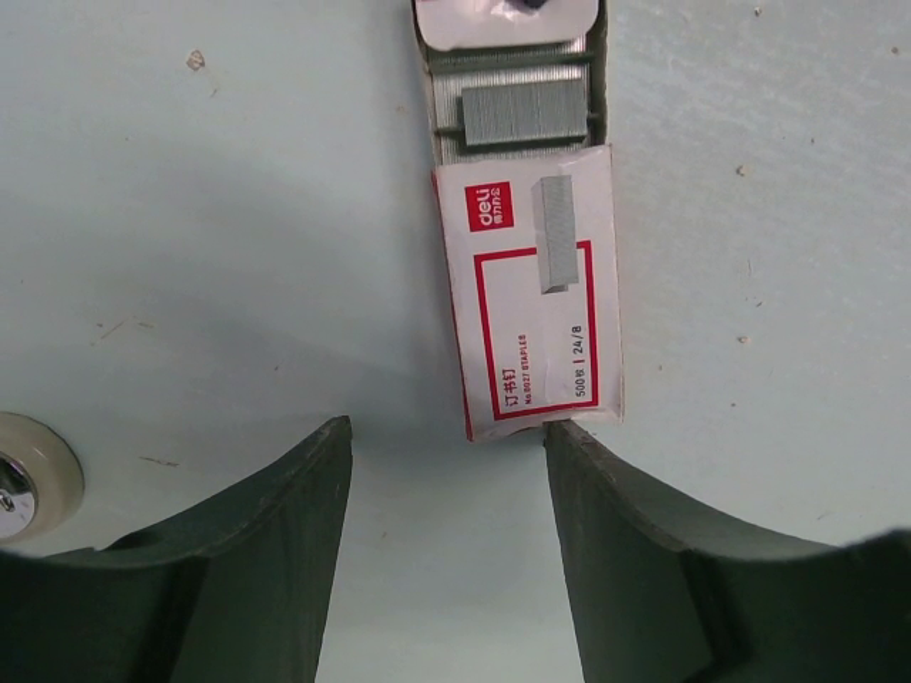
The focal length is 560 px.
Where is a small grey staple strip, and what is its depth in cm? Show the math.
Pixel: (527, 113)
Edge pixels: (463, 117), (586, 108)
Size in pixels = √((586 − 463)² + (117 − 108)²) = 123 px
Physical size ≈ 2.7 cm
Depth = focal length × physical size / size in pixels = 560 × 2.7 / 123 = 12.3 cm
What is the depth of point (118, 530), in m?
0.166
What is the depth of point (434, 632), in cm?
18.0
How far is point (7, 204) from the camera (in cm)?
13.4
